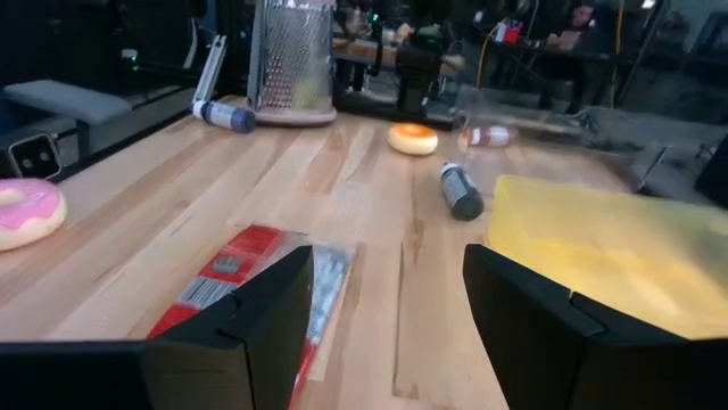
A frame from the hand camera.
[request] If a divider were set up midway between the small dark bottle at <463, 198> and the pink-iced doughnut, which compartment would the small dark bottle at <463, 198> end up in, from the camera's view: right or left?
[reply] Right.
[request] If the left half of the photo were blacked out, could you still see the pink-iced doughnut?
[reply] No.
